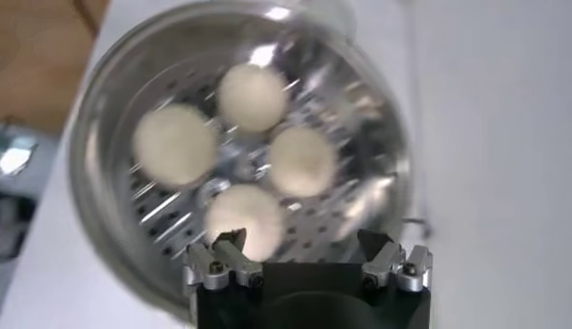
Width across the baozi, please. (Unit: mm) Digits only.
76

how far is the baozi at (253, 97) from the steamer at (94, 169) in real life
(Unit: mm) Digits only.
159

